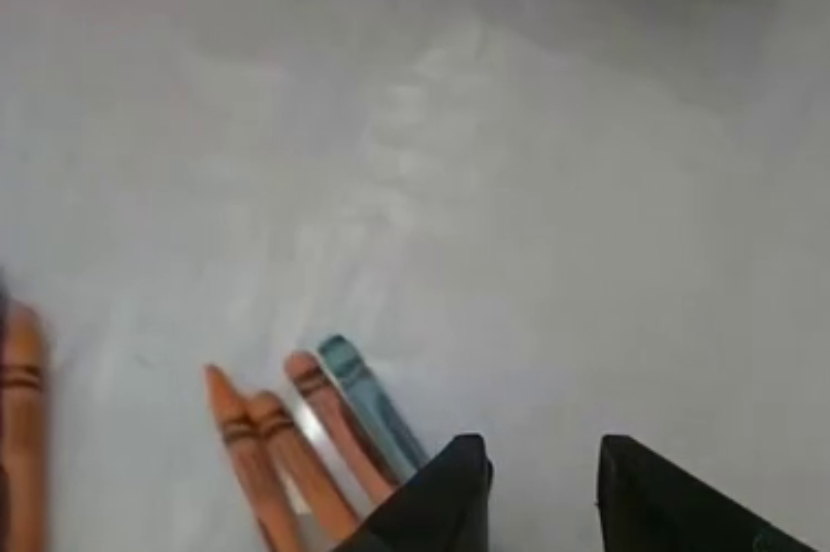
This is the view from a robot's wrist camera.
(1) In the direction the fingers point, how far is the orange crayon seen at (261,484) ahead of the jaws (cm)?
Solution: 7 cm in the pointing direction.
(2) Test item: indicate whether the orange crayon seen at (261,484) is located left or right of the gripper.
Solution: Left, as far as I can tell.
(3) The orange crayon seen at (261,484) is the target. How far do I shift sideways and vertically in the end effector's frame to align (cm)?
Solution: You'd move 7 cm to the left and 4 cm down.
